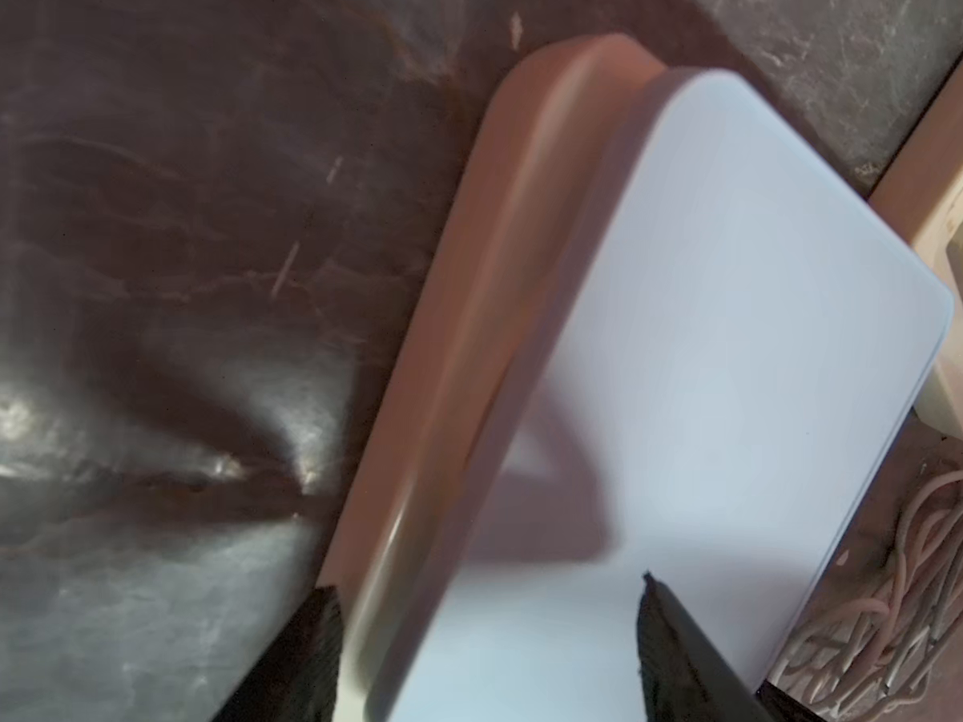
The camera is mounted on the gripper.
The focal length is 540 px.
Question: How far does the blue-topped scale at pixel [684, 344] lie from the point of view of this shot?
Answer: 0.097 m

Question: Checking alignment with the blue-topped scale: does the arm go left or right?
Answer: Right

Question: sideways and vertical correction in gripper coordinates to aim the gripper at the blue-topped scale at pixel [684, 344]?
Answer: 0.035 m to the right; 0.038 m up

